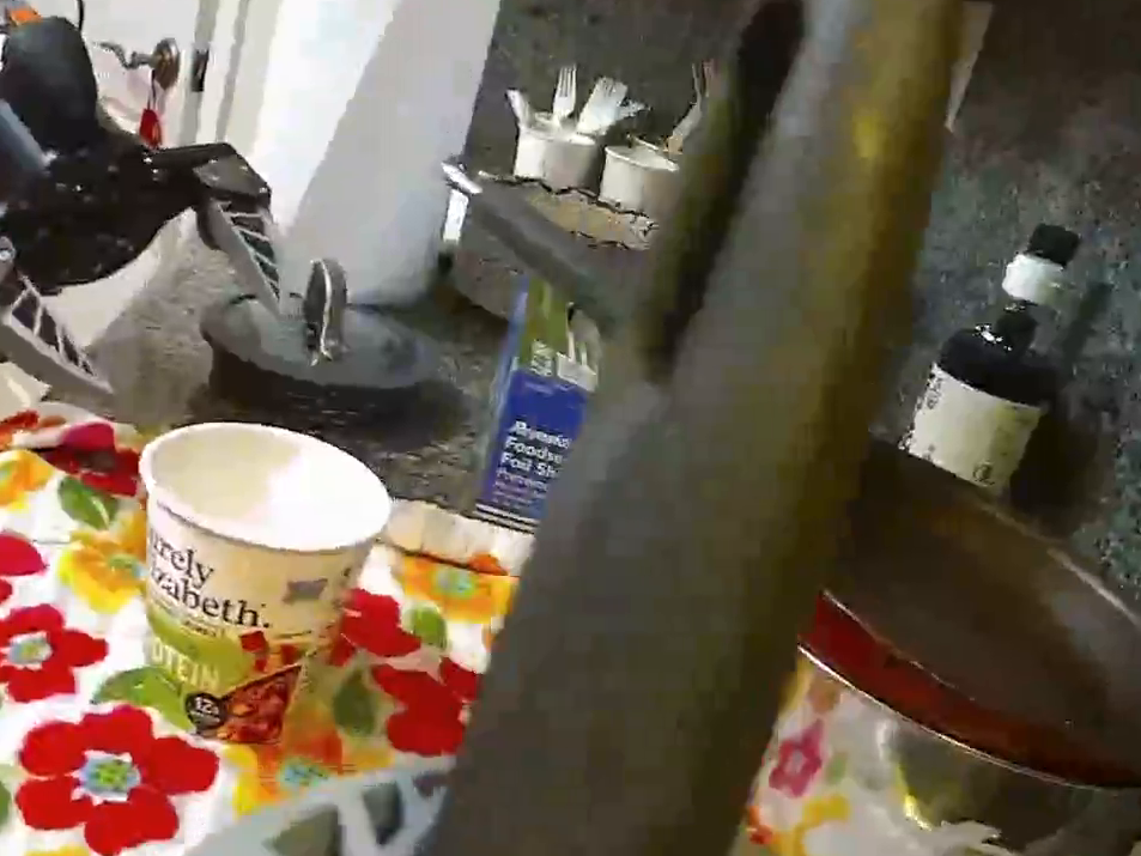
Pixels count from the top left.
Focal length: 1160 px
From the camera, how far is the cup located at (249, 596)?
39.5 cm

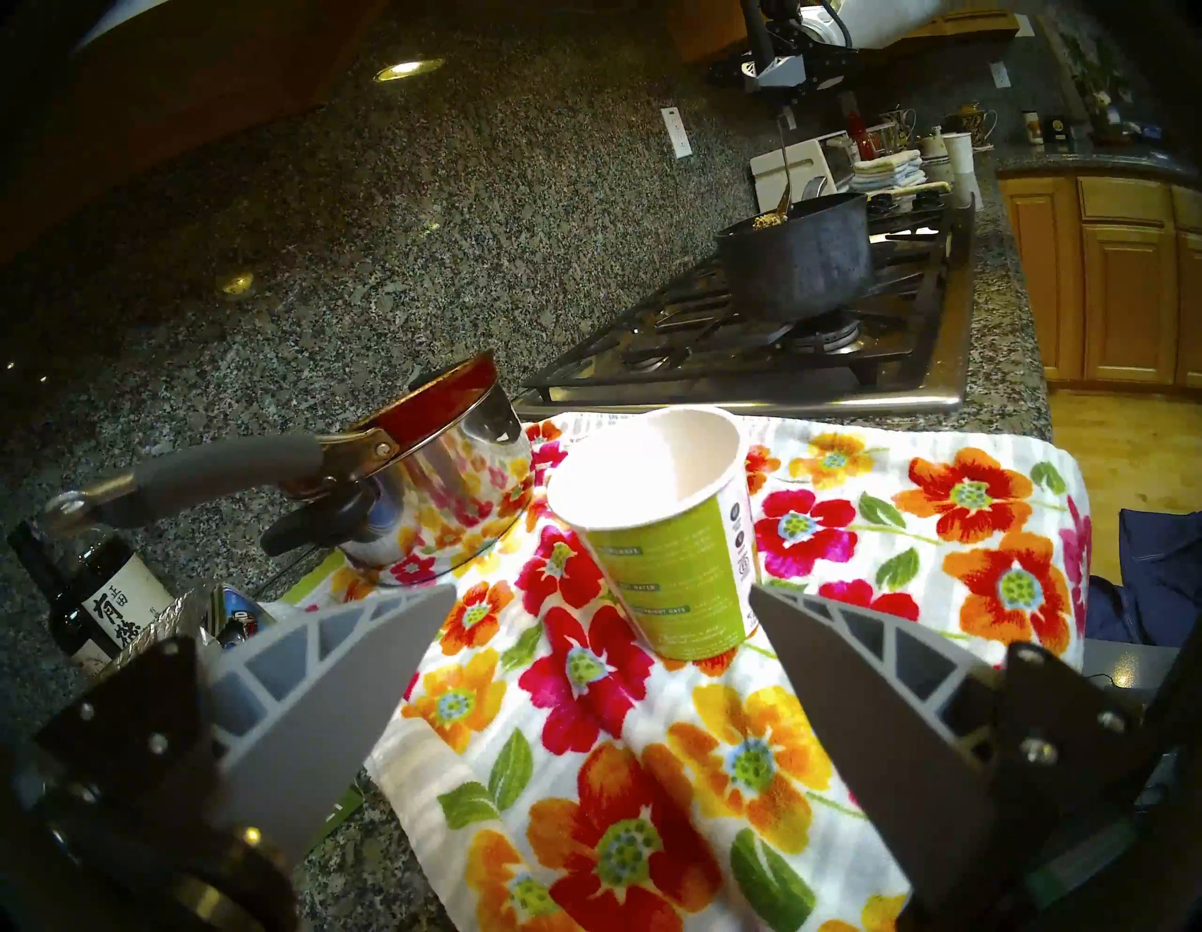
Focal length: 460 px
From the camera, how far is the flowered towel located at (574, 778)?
17.9 cm

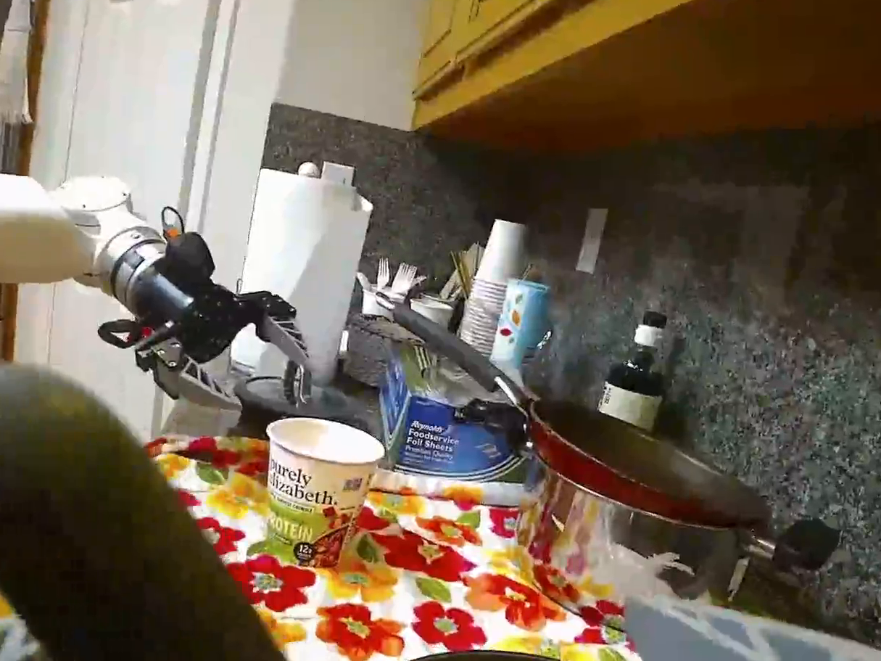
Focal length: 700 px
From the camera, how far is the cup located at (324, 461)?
50.6 cm

